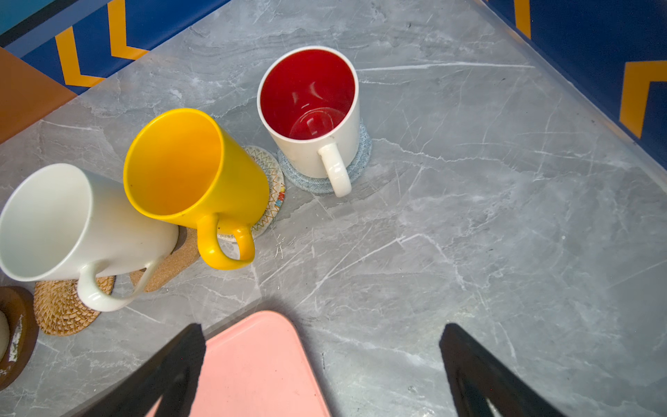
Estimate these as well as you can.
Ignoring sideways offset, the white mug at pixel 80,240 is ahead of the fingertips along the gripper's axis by 7.3 centimeters.
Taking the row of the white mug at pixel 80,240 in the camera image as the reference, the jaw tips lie below it.
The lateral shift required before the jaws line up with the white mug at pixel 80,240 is 16.8 centimeters to the left.
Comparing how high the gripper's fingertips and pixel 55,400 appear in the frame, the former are higher.
